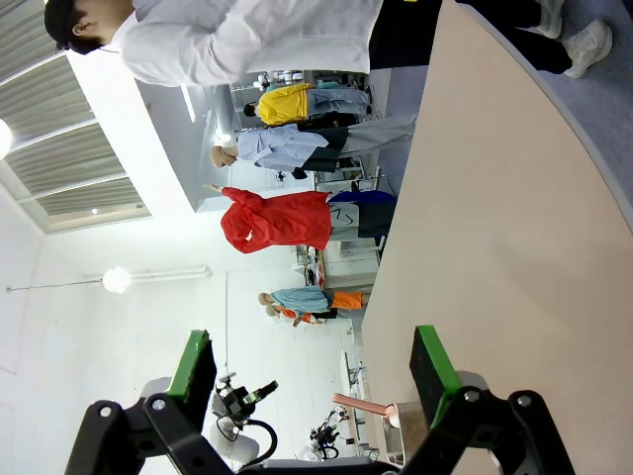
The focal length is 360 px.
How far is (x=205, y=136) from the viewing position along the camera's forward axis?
4.462m

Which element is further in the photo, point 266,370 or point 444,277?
point 266,370

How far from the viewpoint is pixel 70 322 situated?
4.483m

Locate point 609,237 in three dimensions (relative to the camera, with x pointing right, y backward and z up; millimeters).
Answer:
(184, -172, 3)

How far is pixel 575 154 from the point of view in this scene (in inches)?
7.74

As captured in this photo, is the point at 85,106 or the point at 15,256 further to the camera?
the point at 15,256

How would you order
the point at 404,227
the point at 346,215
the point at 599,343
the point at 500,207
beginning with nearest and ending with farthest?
the point at 599,343, the point at 500,207, the point at 404,227, the point at 346,215

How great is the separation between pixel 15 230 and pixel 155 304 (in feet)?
8.659

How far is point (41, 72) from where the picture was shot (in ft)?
8.397

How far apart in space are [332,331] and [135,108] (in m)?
4.503

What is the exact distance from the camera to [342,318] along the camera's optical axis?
594.4 cm

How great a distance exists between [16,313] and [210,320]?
3075 millimetres

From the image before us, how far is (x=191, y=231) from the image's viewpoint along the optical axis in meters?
4.936

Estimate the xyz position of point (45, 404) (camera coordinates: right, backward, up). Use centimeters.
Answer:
(-365.0, -343.7, -216.9)

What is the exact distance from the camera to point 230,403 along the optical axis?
0.960 meters

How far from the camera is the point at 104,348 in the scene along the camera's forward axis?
4.866m

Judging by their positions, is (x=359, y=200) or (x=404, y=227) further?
(x=359, y=200)

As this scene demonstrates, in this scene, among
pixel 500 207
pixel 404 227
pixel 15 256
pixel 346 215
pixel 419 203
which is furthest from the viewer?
pixel 15 256

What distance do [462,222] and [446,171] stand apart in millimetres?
71

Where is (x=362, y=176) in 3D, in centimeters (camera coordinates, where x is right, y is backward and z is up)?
(64.0, -506.4, 94.7)

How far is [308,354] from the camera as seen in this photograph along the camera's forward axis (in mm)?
5626

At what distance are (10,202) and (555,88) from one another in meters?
5.732

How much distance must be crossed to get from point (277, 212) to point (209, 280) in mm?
3579
